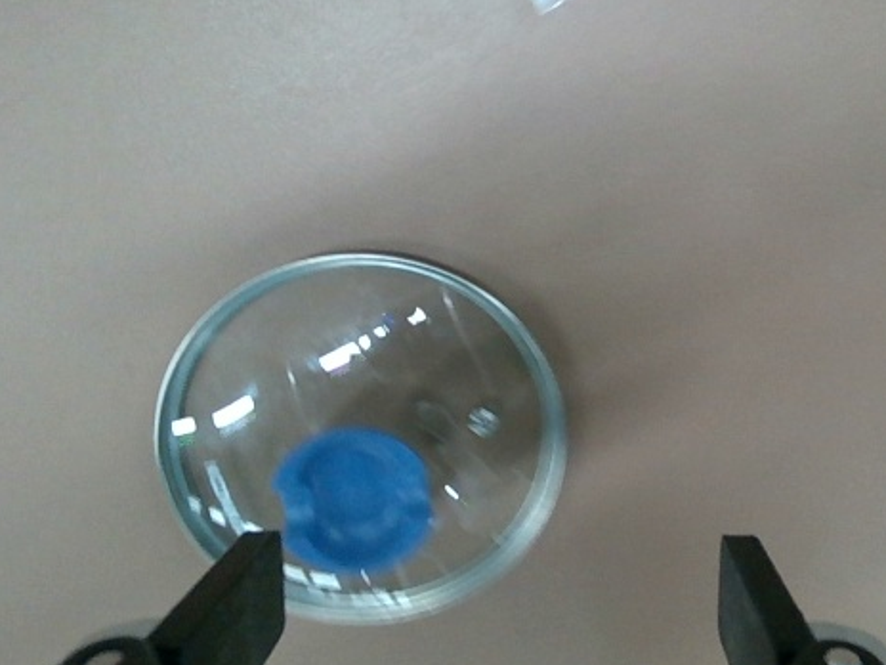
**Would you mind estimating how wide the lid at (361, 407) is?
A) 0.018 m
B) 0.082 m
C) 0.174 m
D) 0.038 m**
C) 0.174 m

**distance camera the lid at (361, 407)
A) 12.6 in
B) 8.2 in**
A) 12.6 in

